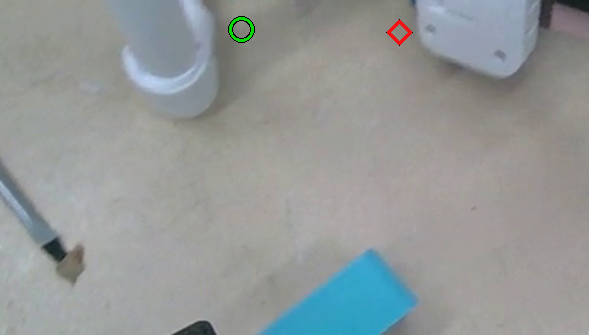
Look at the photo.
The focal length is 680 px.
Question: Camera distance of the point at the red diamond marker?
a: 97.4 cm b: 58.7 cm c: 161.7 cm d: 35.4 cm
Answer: d

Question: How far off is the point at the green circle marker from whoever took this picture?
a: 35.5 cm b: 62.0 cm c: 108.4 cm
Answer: a

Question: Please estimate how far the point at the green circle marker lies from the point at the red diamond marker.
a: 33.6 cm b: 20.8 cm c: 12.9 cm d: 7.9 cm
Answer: d

